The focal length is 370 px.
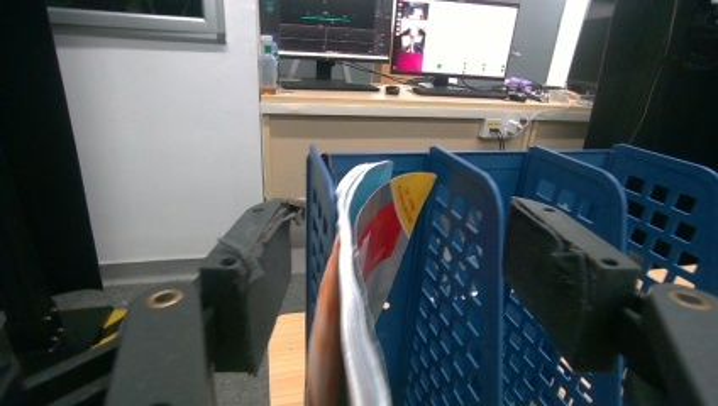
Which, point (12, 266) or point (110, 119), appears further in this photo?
point (110, 119)

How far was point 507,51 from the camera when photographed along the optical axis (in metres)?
1.869

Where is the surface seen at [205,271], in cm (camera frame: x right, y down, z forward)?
(-2.9, 1.3, 7.0)

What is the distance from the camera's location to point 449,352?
0.238 metres

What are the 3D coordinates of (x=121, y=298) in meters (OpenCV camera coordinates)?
(-0.915, 0.366, 1.399)

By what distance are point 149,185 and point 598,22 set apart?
2654 millimetres

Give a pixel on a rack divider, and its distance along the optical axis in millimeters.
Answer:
(458, 254), 222 millimeters

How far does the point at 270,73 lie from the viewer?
54.93 inches

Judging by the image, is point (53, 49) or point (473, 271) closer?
point (473, 271)

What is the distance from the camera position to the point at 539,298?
84 mm

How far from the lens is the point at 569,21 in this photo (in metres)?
2.437

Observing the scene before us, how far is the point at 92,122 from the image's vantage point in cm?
126.3

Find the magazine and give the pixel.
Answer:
[361,279]

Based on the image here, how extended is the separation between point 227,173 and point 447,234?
1338mm

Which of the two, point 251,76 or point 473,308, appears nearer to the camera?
point 473,308

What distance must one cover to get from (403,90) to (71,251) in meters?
1.472

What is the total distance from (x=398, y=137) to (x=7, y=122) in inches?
50.55

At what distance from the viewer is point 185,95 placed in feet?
4.241

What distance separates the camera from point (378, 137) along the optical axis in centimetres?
155.5
